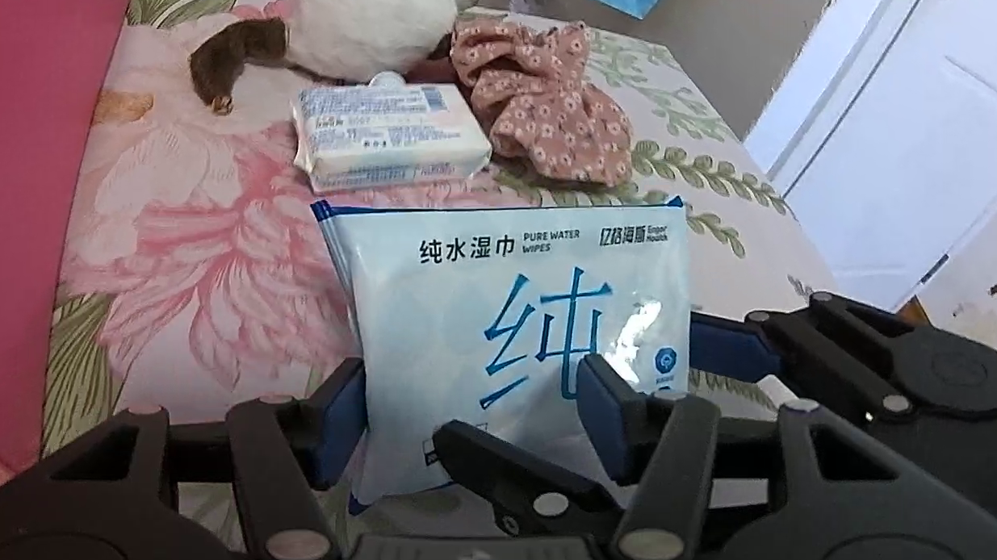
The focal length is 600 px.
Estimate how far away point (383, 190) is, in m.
0.248
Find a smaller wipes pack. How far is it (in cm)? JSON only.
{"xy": [391, 131], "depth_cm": 24.0}
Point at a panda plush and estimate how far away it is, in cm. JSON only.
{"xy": [375, 6], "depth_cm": 25.4}
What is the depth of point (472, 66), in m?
0.262
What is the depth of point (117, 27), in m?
0.262
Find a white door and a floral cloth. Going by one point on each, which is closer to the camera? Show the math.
White door: pixel (948, 55), depth ~ 62.7 cm
Floral cloth: pixel (544, 111), depth ~ 25.7 cm
Depths: 25.7 < 62.7
Closer to the camera: floral cloth
